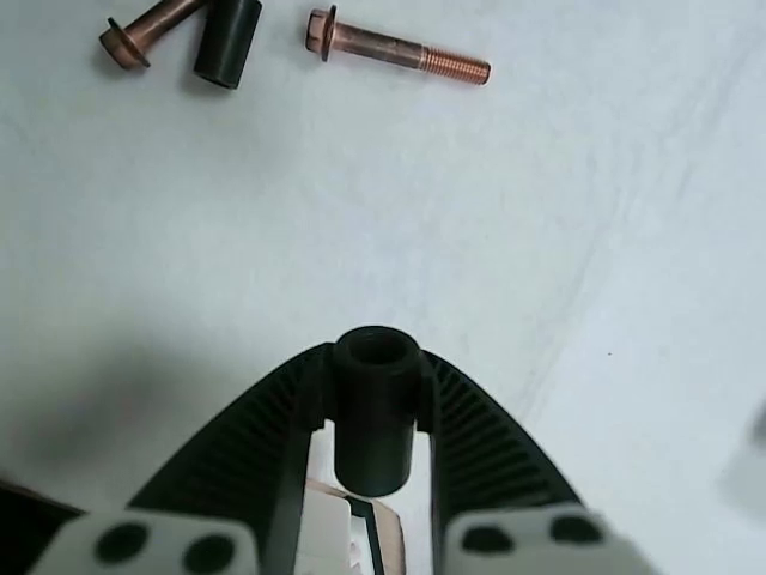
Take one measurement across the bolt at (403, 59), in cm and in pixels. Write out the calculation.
Actual span ≈ 6.9 cm
Endpoints: (307, 25), (472, 85)
Span in the image = √((472 − 307)² + (85 − 25)²) = 176 px
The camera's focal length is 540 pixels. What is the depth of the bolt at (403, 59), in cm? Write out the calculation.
Distance from the camera = focal length × actual span / span in the image = 540 × 6.9 / 176 = 21.2 cm
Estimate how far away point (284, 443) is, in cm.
9.7
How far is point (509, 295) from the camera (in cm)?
24.0
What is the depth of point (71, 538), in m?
0.07
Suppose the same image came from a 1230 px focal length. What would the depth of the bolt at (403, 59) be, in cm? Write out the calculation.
Distance from the camera = focal length × actual span / span in the image = 1230 × 6.9 / 176 = 48.2 cm
